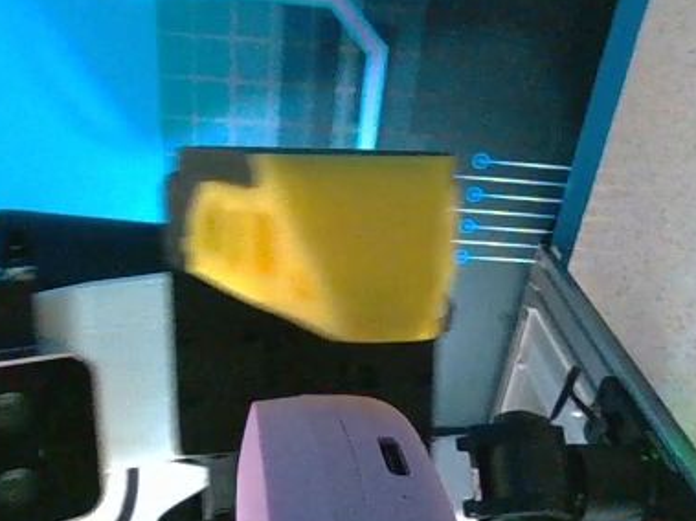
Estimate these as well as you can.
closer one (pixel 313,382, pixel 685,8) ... pixel 313,382
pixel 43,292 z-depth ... 7.0 inches
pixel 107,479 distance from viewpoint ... 6.7 inches
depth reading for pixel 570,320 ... 27.6 inches
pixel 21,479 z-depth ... 6.2 inches
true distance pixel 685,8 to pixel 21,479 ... 22.1 inches
